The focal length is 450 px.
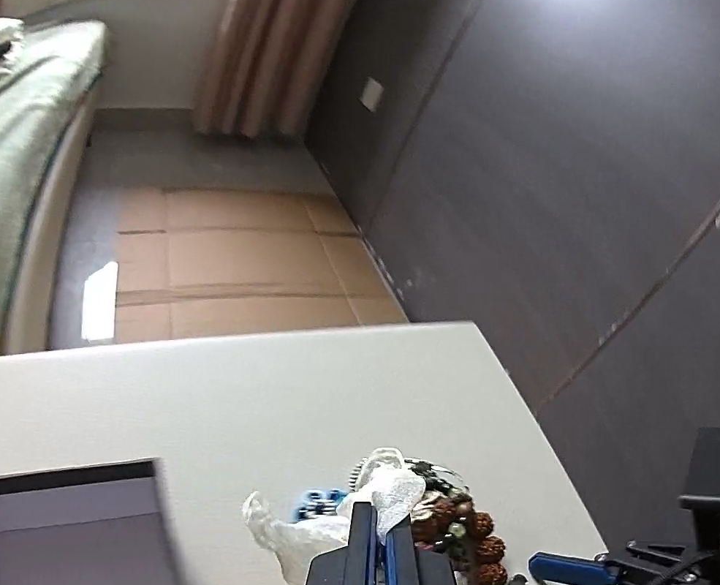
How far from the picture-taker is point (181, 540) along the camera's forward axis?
192mm

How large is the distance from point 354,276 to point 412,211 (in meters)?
0.228

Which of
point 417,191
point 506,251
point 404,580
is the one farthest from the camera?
point 417,191

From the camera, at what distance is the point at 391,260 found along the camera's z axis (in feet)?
3.945

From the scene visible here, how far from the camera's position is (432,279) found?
3.430 feet

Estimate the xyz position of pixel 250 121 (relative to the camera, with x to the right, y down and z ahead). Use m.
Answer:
(-0.390, -0.635, 1.524)

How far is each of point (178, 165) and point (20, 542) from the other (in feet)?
4.609

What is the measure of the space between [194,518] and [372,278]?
1026 millimetres

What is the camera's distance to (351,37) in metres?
1.446

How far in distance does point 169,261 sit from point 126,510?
92.1 cm

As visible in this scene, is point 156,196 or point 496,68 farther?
point 156,196

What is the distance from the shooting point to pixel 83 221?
1034 mm

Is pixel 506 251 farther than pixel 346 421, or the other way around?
pixel 506 251

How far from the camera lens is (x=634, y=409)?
0.579 m

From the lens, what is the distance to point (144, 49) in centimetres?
129.9

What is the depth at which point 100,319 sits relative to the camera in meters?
0.823

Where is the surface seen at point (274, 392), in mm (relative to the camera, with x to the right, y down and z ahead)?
(-56, 64, 285)

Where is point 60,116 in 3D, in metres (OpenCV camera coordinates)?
(-0.559, -0.373, 0.676)

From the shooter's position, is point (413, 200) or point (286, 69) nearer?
point (413, 200)

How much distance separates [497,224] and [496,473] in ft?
2.171

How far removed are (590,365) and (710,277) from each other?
25.4 cm

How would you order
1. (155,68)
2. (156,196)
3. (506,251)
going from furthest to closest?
(155,68)
(156,196)
(506,251)

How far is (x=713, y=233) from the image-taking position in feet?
1.581
